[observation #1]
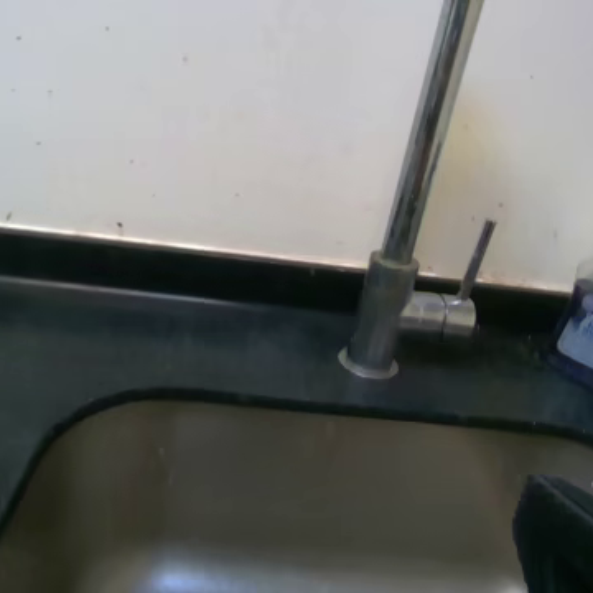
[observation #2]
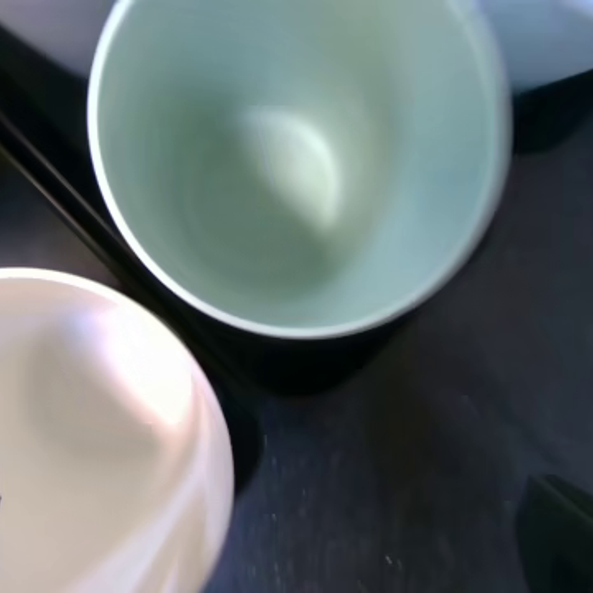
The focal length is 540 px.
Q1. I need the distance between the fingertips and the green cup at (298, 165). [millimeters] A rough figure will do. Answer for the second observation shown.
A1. My estimate: 106 millimeters.

